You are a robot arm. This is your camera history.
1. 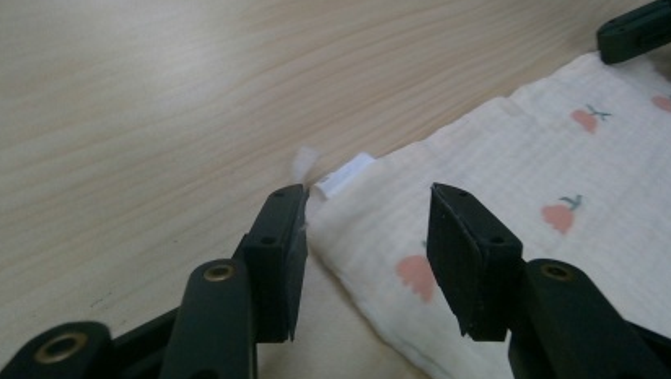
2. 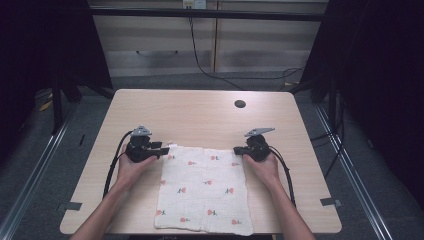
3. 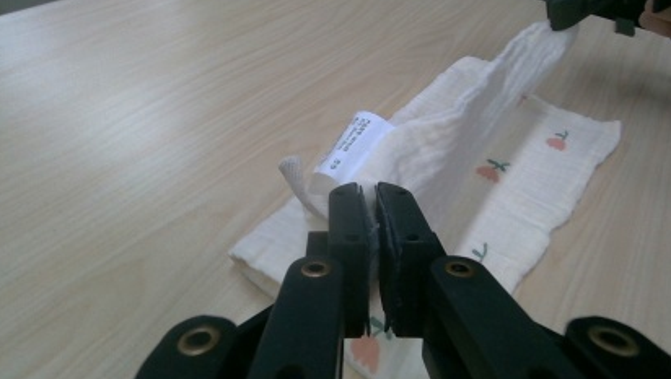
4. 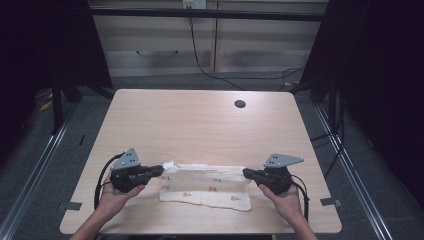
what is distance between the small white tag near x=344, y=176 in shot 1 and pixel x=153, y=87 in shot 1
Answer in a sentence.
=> It comes to 0.10 m.
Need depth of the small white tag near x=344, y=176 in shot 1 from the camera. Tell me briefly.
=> Looks like 0.16 m.
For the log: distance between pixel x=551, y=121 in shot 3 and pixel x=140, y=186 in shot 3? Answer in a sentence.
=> The distance is about 0.32 m.
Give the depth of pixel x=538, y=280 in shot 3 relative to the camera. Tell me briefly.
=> 0.20 m or so.
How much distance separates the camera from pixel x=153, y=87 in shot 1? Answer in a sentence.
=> That's 0.17 m.
